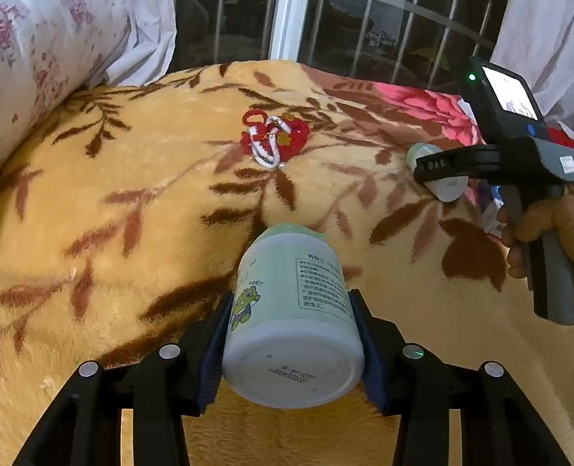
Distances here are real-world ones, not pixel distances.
1. Distance, pixel (136, 187) to pixel (462, 230)?
About 32.0 cm
2. how far behind pixel (376, 259), depth-wise, is pixel (462, 230)?
About 4.4 cm
3. In terms of distance from the camera, does pixel (216, 403) exceed pixel (504, 153)?
No
4. Is it pixel (330, 464) or pixel (222, 143) that's farther from the camera?
Pixel (222, 143)
5. distance from camera to pixel (136, 187)?
About 21.9 cm
6. Measure pixel (216, 403) to pixel (504, 153), straight line.
About 22.1 cm
